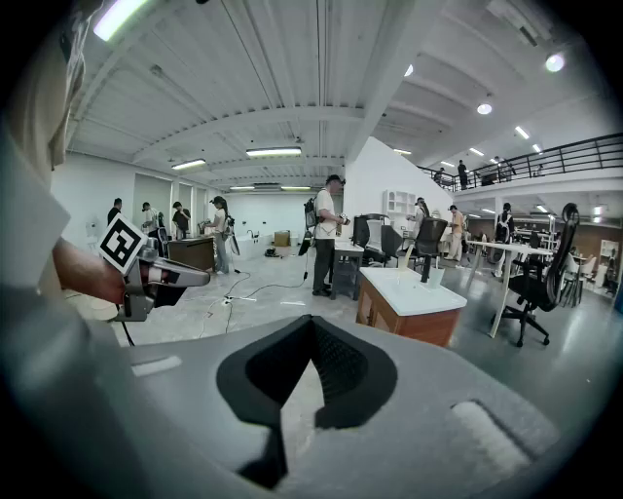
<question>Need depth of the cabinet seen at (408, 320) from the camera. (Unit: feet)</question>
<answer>1.7 ft</answer>
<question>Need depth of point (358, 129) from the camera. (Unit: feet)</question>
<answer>6.3 ft</answer>
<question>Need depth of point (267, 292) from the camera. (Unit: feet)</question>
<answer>7.1 ft</answer>
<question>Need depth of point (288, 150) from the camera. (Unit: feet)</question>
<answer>8.3 ft</answer>
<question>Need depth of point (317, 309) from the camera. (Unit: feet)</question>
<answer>5.8 ft</answer>
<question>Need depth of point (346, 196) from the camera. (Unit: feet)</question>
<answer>10.7 ft</answer>
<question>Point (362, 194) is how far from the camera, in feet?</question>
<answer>12.2 ft</answer>
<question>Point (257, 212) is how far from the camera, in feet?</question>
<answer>16.7 ft</answer>
